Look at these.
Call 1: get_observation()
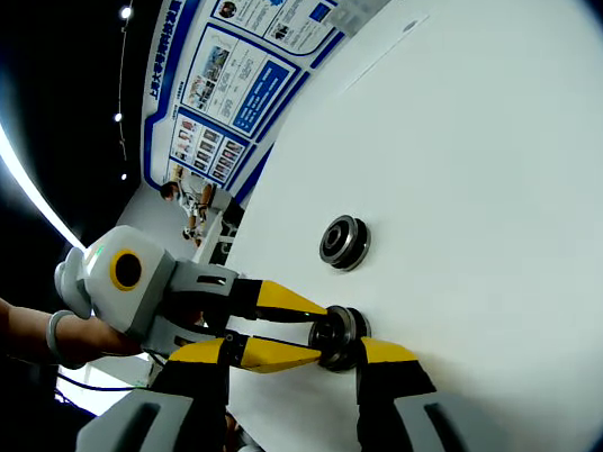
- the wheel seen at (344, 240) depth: 17.4 centimetres.
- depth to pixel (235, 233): 225.6 centimetres.
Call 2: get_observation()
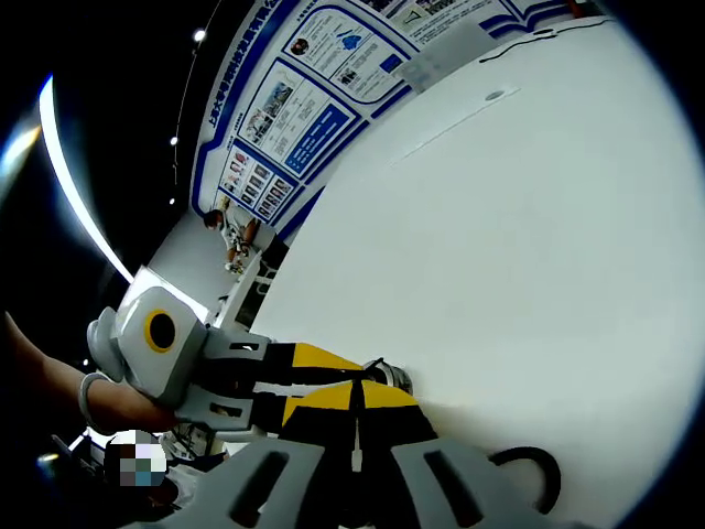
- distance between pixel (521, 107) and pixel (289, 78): 232.0 centimetres.
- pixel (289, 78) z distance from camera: 158.5 centimetres.
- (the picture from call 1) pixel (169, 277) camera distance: 16.2 centimetres.
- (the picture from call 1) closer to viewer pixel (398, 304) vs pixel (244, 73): Pixel (398, 304).
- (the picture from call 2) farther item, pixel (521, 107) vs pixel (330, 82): Pixel (330, 82).
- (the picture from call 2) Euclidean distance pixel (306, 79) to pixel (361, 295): 231.1 centimetres.
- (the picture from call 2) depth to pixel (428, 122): 40.9 centimetres.
